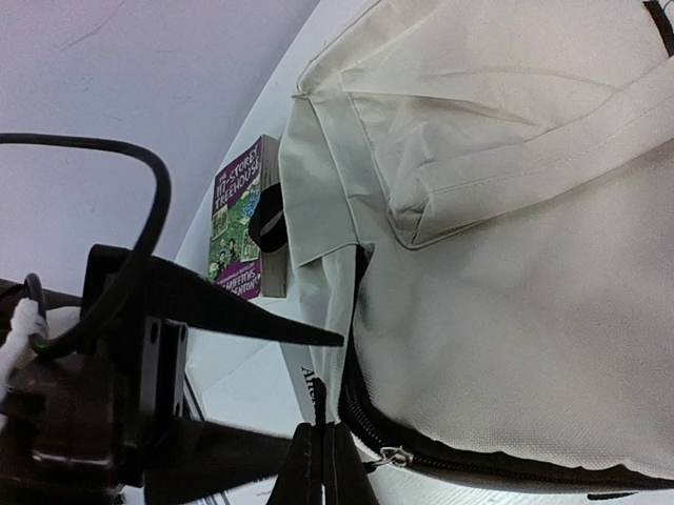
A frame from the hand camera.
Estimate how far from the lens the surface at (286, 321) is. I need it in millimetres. about 137mm
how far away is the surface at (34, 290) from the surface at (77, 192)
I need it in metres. about 0.437m
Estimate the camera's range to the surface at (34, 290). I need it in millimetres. about 124mm
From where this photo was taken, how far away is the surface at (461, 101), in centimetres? about 22.5cm
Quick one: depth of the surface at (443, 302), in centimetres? about 20.6cm
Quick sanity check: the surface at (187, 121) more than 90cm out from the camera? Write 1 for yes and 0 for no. 0
